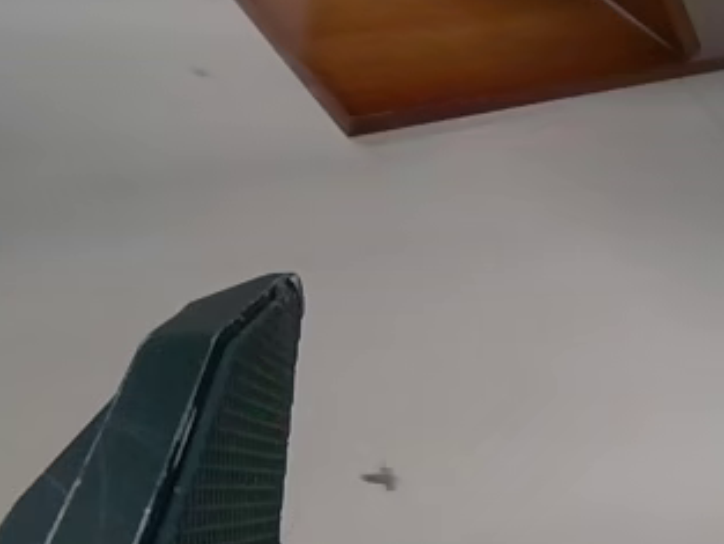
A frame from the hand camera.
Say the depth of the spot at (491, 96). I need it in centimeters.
approx. 37.4 centimeters

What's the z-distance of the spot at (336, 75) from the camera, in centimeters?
approx. 37.1 centimeters

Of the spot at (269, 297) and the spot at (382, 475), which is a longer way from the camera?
the spot at (382, 475)

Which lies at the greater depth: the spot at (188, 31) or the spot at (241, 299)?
the spot at (188, 31)

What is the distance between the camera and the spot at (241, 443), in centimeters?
approx. 8.0 centimeters

